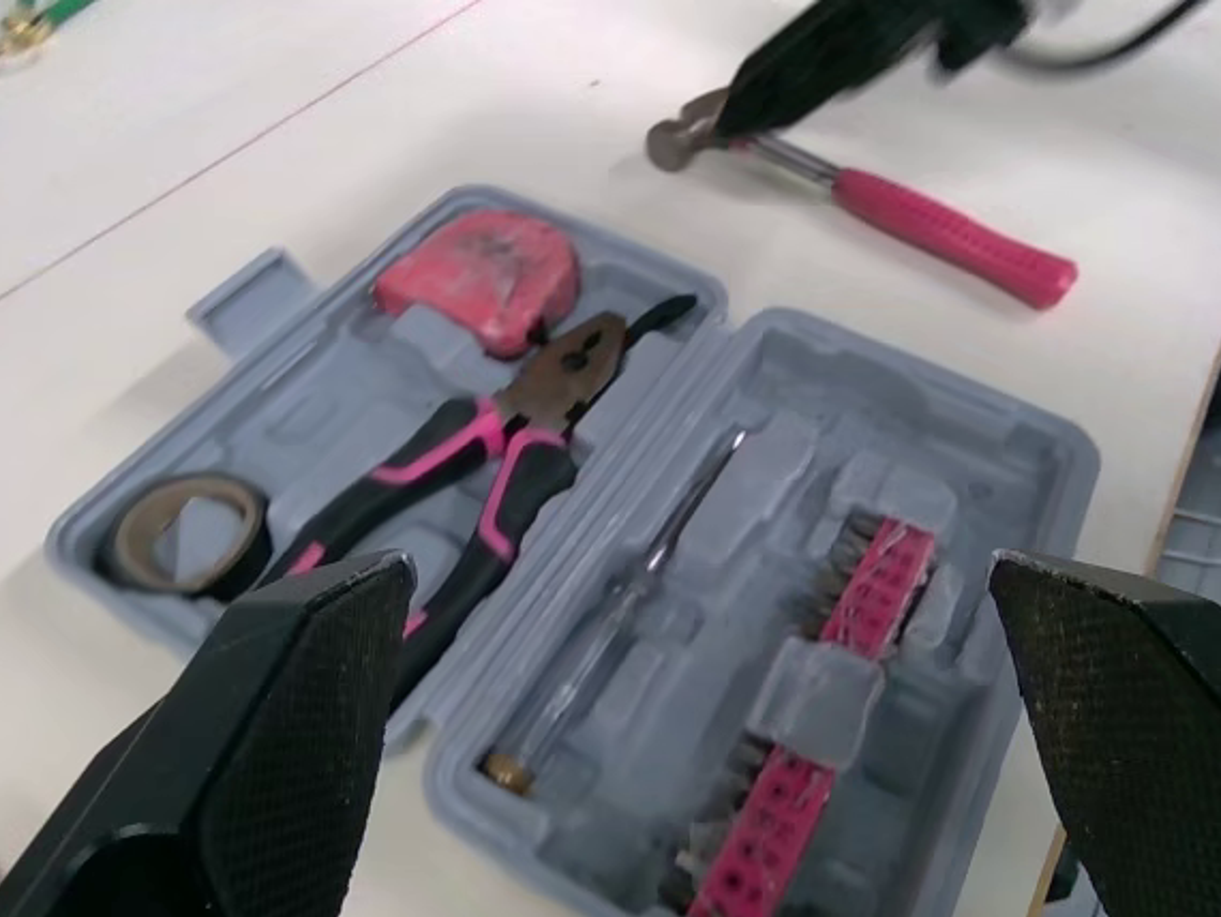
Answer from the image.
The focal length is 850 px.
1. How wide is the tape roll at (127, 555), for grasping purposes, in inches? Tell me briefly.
For the tape roll at (127, 555), the width is 1.8 in.
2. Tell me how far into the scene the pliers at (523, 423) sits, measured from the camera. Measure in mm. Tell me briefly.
The pliers at (523, 423) sits 266 mm from the camera.
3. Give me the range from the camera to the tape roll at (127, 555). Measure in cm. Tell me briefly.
The tape roll at (127, 555) sits 23.7 cm from the camera.
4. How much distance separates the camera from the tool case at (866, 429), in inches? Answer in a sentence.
The range from the camera to the tool case at (866, 429) is 10.7 in.
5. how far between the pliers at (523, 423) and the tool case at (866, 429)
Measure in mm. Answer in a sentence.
In the real scene, the pliers at (523, 423) and the tool case at (866, 429) are separated by 110 mm, point to point.
